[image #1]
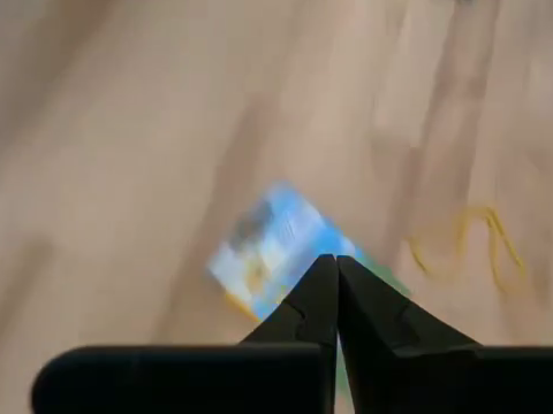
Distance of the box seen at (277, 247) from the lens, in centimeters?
21.9 cm
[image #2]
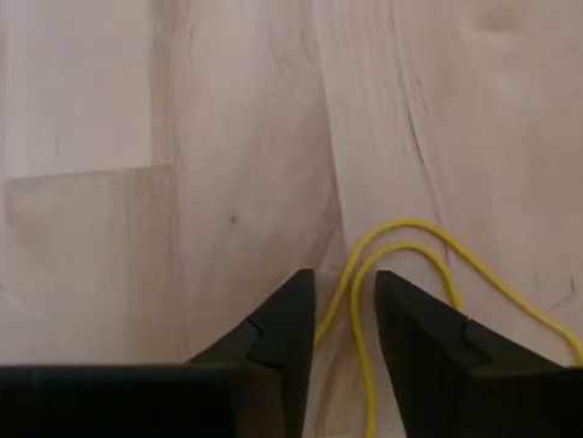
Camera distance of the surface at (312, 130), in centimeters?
10.9 cm
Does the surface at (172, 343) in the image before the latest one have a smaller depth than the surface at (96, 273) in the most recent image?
No
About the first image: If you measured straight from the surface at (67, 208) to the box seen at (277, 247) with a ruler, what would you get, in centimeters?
12.4 cm
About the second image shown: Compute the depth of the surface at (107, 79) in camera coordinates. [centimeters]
11.0 cm
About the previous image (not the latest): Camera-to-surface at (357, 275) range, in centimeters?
8.8 cm
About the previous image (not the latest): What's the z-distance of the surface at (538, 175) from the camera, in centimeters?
31.0 cm
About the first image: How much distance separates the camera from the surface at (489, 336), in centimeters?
26.3 cm
